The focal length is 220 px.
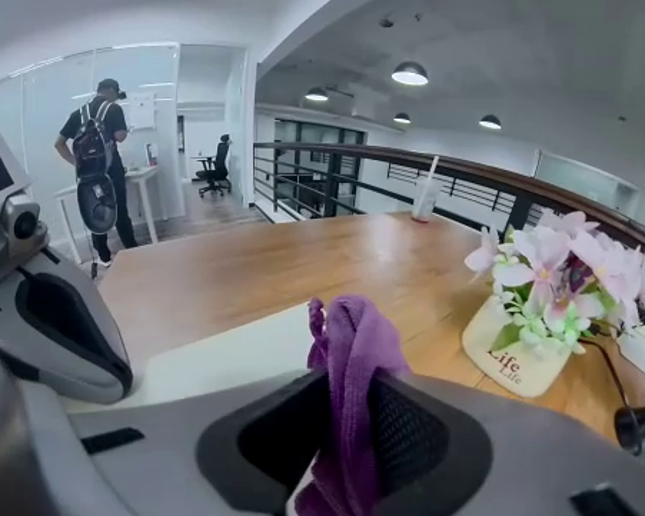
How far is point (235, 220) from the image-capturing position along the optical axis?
299.1 centimetres

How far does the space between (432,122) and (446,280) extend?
262.97 inches

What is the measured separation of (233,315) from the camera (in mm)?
270

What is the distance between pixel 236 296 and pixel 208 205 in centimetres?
399.0

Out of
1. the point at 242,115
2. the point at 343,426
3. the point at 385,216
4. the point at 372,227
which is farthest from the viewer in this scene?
the point at 242,115

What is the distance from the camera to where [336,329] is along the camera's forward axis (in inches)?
3.82

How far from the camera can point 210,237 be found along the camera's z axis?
0.470 meters

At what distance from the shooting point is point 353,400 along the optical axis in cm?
8.7

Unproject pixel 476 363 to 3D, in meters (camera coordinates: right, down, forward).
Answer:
(0.177, 0.123, 0.197)

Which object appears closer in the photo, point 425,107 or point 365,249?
point 365,249

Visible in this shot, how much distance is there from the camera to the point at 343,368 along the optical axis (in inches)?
3.60

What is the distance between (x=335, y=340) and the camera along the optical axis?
0.311 ft

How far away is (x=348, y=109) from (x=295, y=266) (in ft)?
20.774

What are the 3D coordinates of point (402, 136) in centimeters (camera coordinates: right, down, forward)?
(242.1, -384.4, 599.2)

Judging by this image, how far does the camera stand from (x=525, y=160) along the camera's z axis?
136.64 inches

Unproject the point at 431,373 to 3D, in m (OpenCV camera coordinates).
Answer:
(0.116, 0.126, 0.197)

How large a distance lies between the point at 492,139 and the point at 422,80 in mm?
2971

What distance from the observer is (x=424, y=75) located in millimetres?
2371

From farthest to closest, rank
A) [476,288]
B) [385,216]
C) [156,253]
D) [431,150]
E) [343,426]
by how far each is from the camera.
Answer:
[431,150]
[385,216]
[156,253]
[476,288]
[343,426]

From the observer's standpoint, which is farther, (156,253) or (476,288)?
(156,253)

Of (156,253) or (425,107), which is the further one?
(425,107)

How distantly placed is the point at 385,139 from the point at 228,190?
4954mm

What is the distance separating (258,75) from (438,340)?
4387 millimetres
